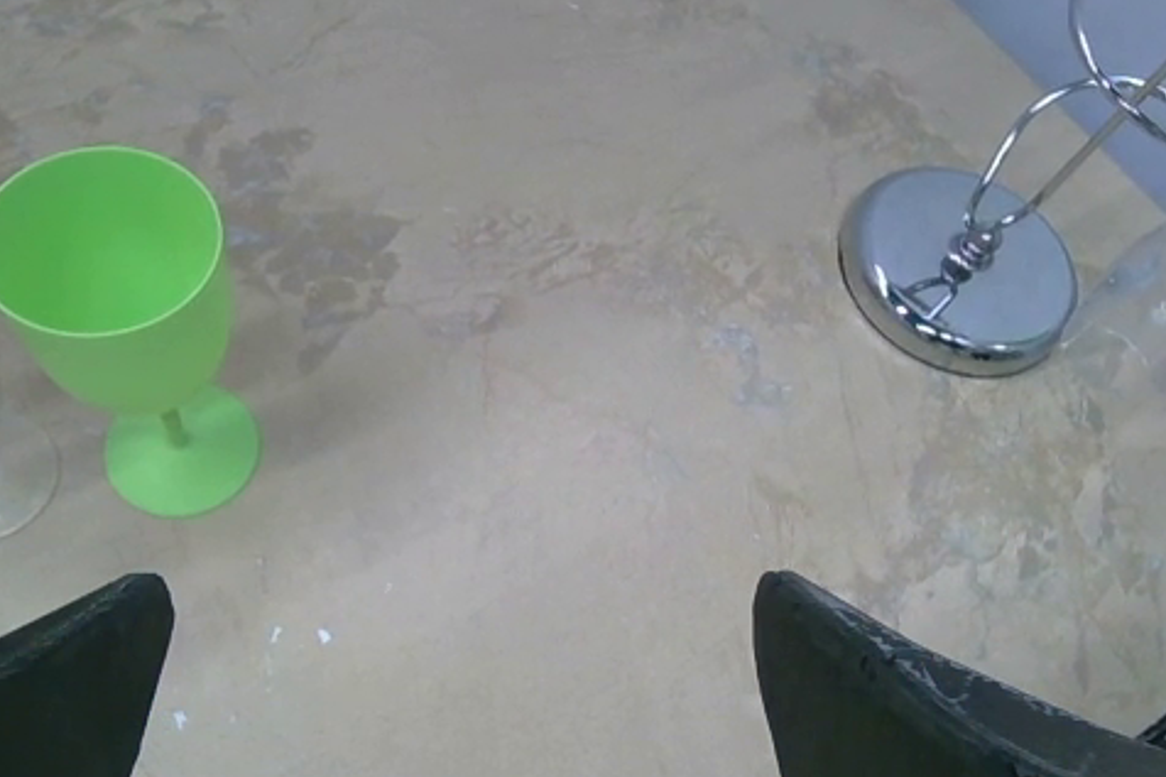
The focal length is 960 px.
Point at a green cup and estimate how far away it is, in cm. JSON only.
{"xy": [99, 243], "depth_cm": 37.3}
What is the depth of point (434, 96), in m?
0.604
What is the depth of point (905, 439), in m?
0.533
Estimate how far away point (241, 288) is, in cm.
52.1
